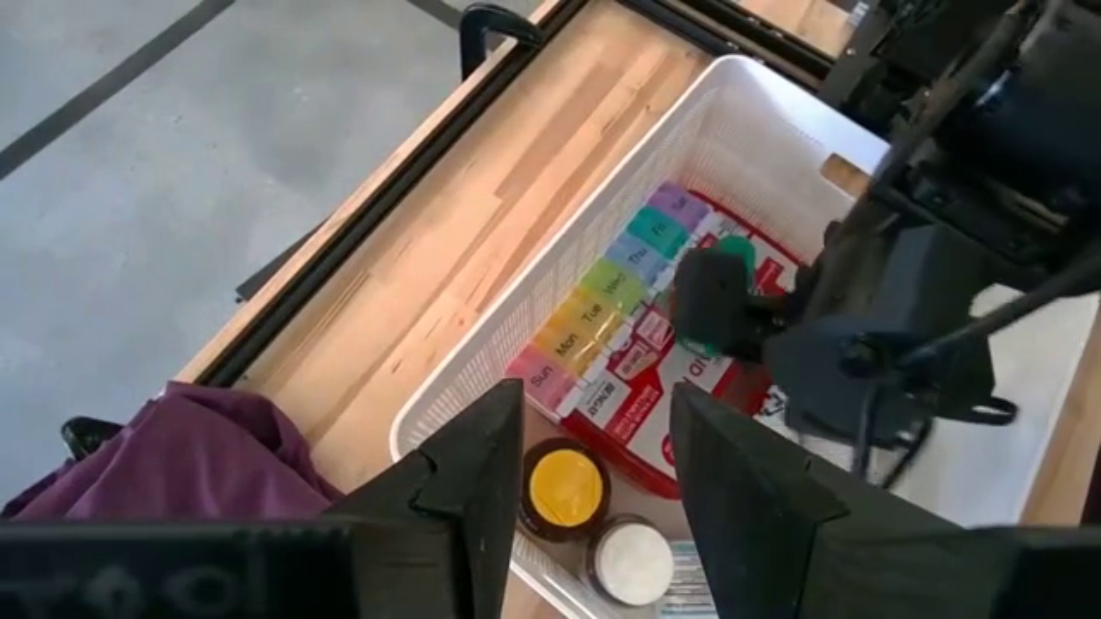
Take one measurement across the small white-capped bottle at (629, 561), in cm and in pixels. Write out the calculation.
Physical size ~ 5.3 cm
Edge pixels: (594, 561), (673, 561)
Apparent size = 673 - 594 = 79 px
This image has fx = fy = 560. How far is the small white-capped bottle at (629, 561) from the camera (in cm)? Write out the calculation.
Depth = focal length * physical size / apparent size = 560 * 5.3 / 79 = 37.6 cm
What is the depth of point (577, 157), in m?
0.616
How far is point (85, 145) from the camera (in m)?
1.427
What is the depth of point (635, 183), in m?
0.417
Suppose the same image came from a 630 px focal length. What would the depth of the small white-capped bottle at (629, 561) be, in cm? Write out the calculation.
Depth = focal length * physical size / apparent size = 630 * 5.3 / 79 = 42.3 cm
